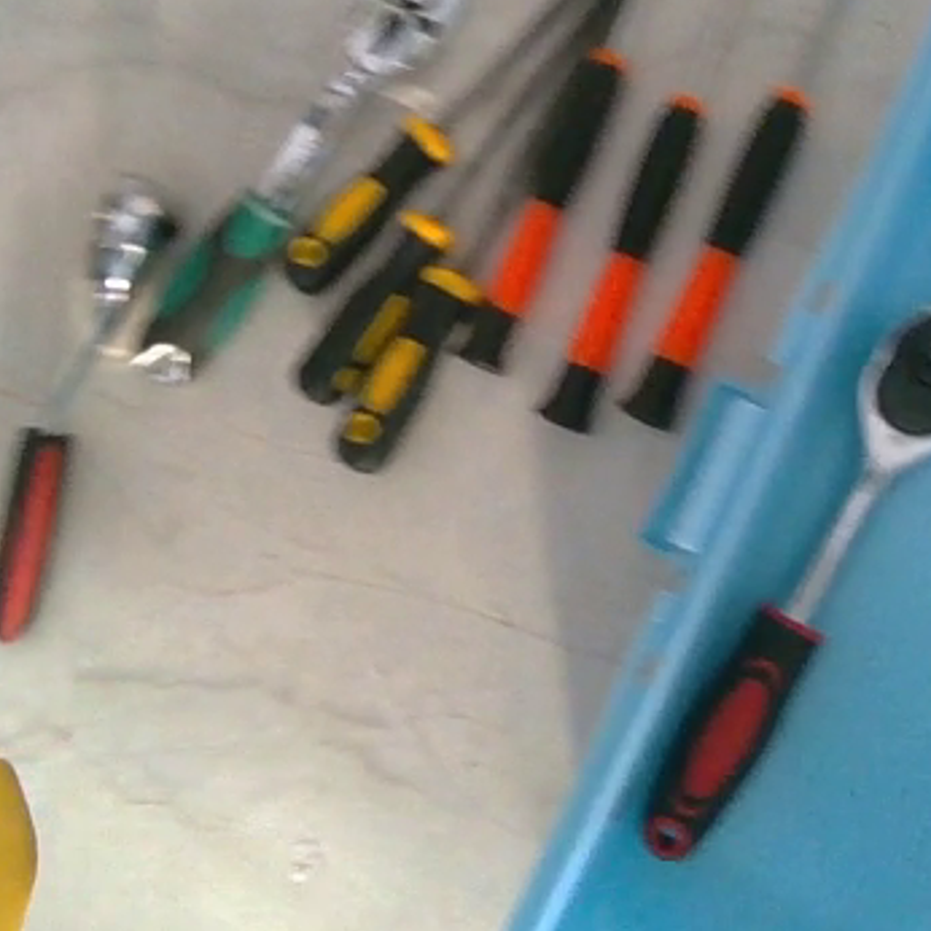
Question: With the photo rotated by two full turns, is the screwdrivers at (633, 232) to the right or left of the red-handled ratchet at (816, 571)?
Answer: Left.

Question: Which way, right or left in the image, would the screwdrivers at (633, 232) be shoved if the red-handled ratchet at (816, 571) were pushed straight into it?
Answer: Left.

